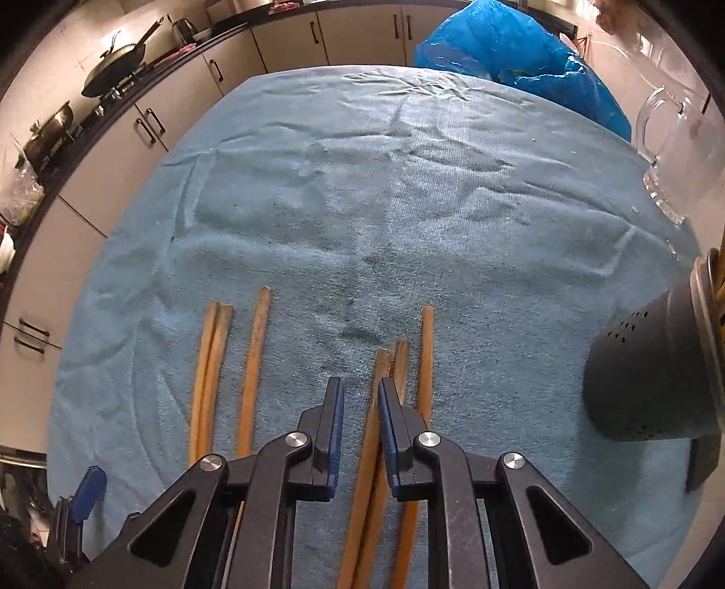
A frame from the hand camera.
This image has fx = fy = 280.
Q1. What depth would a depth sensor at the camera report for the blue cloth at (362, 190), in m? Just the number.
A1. 0.180

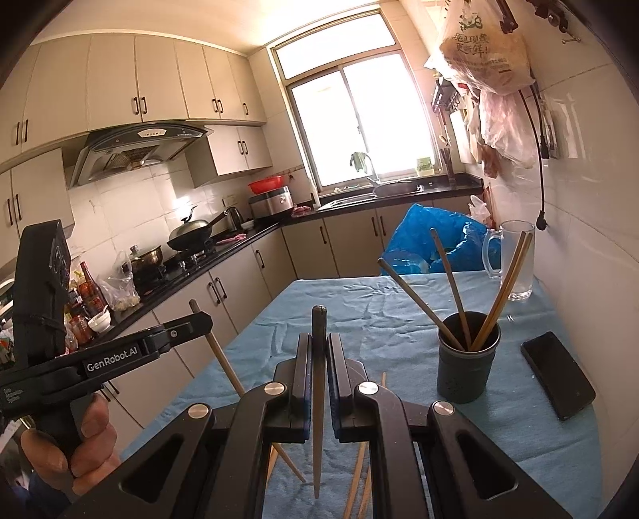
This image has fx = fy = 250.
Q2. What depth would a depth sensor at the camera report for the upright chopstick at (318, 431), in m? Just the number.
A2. 0.121

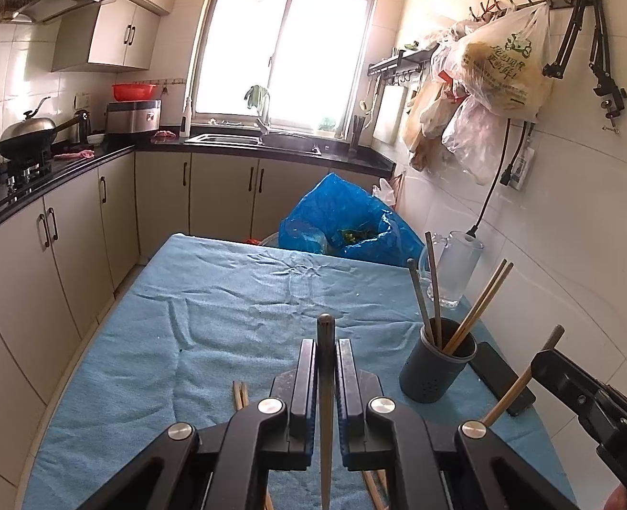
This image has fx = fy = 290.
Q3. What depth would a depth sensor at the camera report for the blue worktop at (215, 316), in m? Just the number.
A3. 0.437

